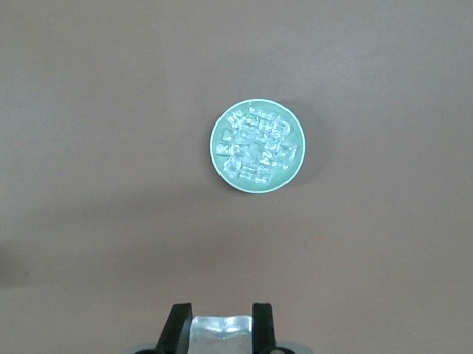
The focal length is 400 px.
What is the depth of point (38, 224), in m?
0.65
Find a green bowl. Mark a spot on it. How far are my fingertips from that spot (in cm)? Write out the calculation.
Where the fingertips would meet: at (221, 324), depth ≈ 16.4 cm
Green bowl: at (258, 137), depth ≈ 58.4 cm
Forward = object depth - fingertip depth = 58.4 - 16.4 = 42.0 cm
Right of the fingertips ≈ 2.6 cm
Down from the fingertips ≈ -12.2 cm
Total distance = sqrt(forward^2 + right^2 + down^2) = sqrt(42.0^2 + 2.6^2 + (-12.2)^2) = 43.8 cm
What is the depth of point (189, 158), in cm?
62.5
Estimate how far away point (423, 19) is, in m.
0.58
